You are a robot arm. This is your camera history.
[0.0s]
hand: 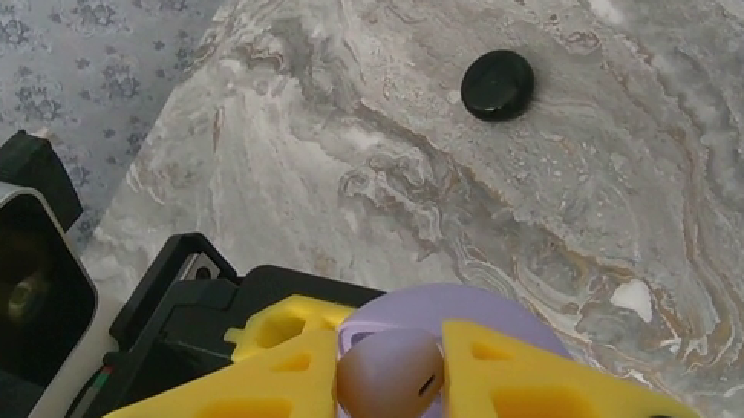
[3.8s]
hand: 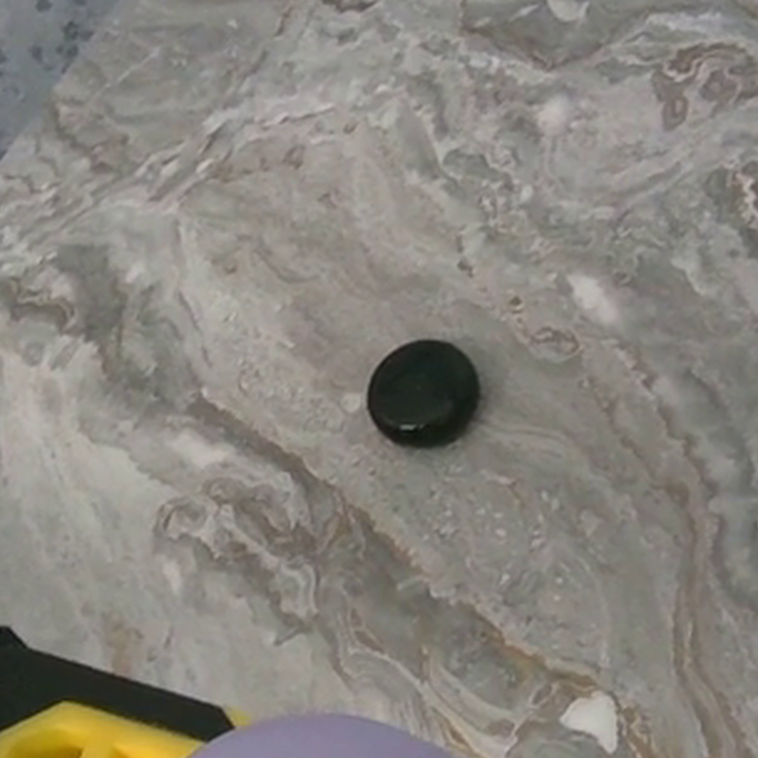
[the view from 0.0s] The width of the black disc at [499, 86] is 0.047 m.
